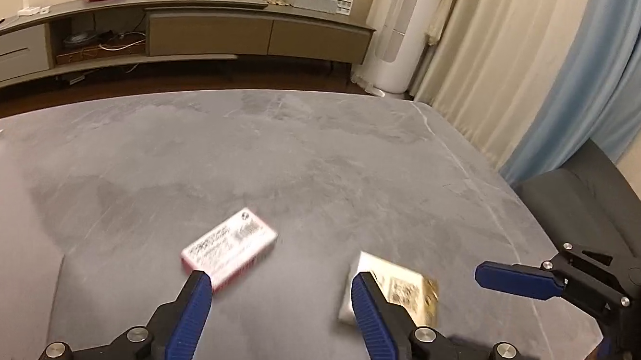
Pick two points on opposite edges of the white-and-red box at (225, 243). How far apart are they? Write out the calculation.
Physical span ≈ 4.0 cm
Endpoints: (212, 228), (245, 268)
Apparent span = sqrt((245 - 212)^2 + (268 - 228)^2) = 52 px
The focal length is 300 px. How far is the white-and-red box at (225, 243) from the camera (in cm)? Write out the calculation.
Distance from the camera = focal length * physical span / apparent span = 300 * 4.0 / 52 = 23.1 cm
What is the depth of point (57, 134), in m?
0.282
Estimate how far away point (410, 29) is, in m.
1.355
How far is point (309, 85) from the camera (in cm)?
155.9
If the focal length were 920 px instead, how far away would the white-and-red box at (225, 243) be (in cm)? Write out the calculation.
Distance from the camera = focal length * physical span / apparent span = 920 * 4.0 / 52 = 70.8 cm
